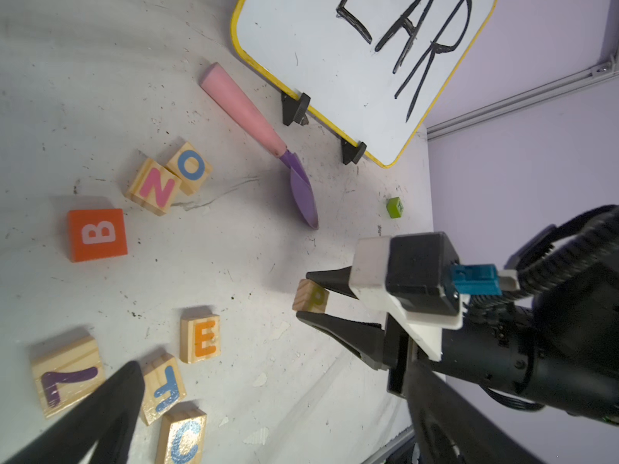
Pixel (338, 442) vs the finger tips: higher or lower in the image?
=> Lower
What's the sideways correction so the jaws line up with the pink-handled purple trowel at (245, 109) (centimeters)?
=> 3.1 centimeters to the left
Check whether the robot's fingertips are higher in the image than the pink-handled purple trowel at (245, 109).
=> No
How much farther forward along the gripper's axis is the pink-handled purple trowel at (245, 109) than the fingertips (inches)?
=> Approximately 8.5 inches
